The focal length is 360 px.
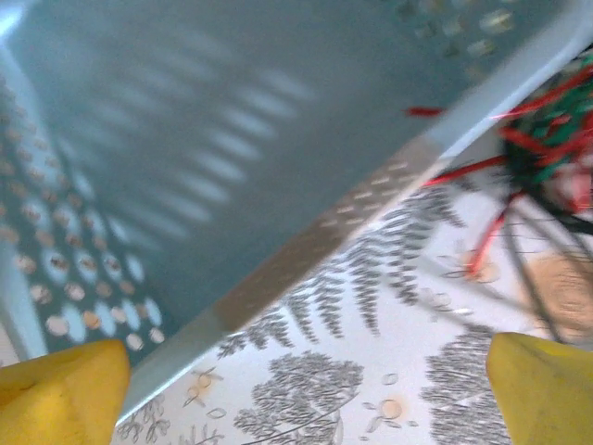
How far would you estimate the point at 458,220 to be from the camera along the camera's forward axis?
17.7 centimetres

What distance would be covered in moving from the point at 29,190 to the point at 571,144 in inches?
10.12

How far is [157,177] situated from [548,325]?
0.22 metres

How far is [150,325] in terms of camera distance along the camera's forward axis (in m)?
0.18

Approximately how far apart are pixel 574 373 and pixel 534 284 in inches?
4.43

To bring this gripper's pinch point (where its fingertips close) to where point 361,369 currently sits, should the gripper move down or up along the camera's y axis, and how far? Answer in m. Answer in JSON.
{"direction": "down", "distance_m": 0.037}

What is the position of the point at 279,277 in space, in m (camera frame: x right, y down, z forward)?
(-0.006, 0.016, 0.104)

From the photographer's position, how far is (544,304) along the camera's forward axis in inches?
6.44

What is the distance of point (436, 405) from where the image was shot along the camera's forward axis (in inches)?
6.54

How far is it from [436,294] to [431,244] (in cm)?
2.4

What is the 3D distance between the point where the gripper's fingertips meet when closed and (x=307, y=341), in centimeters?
9.3

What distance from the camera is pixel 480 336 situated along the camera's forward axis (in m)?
0.17

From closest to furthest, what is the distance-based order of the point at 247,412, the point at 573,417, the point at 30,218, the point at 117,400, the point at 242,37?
the point at 573,417 → the point at 117,400 → the point at 30,218 → the point at 247,412 → the point at 242,37

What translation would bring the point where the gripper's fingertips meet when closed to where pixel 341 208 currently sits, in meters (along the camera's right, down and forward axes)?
(0.010, -0.039, 0.010)

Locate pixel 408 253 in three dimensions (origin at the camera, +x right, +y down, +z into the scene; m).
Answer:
(0.054, 0.015, 0.179)

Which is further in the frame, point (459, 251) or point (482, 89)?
point (459, 251)

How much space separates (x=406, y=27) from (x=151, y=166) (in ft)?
0.54

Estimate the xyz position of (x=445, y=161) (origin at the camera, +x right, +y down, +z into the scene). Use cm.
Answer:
(4.1, -1.7, 10.1)

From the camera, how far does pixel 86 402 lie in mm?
79

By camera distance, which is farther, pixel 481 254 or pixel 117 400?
pixel 481 254

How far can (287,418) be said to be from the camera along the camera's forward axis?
7.05 inches

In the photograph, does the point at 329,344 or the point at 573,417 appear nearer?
the point at 573,417

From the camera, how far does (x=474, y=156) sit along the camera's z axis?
18.0 cm

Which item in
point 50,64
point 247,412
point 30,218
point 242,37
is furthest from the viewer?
point 50,64

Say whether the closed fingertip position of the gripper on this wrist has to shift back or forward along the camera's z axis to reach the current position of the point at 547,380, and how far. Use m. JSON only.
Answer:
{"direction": "back", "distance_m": 0.022}

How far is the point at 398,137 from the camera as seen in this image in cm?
19.0

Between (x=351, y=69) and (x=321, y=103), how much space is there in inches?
0.98
